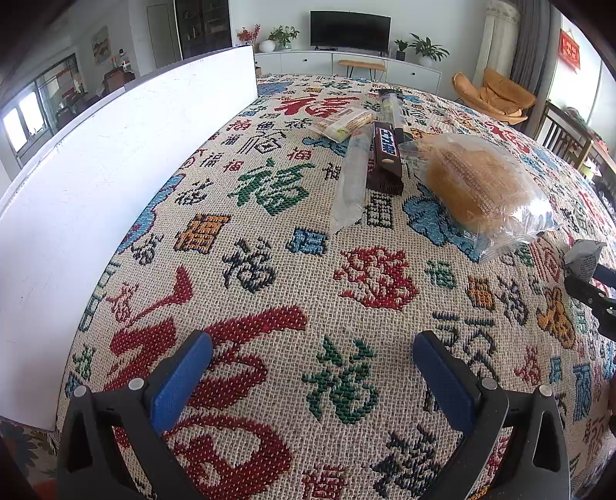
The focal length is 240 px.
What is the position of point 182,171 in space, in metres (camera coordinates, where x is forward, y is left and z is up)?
(0.197, 0.128, 0.093)

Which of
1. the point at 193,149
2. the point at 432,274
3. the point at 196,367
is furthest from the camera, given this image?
the point at 193,149

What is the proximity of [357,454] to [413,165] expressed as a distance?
9.04 inches

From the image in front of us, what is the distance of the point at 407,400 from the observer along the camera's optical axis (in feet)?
0.305

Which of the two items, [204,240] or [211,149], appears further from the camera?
[211,149]

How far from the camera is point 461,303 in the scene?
0.120 metres

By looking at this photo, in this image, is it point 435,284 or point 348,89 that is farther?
point 348,89

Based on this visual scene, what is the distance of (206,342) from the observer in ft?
0.330

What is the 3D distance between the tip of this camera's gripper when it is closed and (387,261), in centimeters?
5.9

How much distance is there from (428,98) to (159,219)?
534 mm

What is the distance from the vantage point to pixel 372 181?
17.3 cm

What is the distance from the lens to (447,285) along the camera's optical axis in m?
0.127

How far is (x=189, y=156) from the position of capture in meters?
0.209

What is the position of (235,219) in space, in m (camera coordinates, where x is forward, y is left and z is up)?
(0.157, 0.053, 0.032)

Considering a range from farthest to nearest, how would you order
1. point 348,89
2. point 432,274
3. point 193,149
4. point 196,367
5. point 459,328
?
point 348,89, point 193,149, point 432,274, point 459,328, point 196,367

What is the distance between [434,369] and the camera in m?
0.082

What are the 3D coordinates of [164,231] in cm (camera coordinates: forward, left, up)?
(15.2, 11.0, 2.5)

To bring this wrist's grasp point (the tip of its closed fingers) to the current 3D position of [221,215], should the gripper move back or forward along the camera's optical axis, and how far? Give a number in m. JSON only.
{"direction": "forward", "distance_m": 0.030}

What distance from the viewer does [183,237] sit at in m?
0.149

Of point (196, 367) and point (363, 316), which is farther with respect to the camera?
point (363, 316)

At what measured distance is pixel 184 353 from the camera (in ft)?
0.270

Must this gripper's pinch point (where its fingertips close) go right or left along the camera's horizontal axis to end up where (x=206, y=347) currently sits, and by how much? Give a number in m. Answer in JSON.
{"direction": "left", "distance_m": 0.049}

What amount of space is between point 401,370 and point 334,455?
52 mm

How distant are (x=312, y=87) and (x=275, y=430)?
1.599 feet

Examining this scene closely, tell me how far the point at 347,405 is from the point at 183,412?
0.263ft

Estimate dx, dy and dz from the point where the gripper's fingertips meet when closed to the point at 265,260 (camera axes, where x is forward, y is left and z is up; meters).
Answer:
(0.008, 0.027, 0.037)

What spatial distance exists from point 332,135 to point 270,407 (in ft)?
0.729
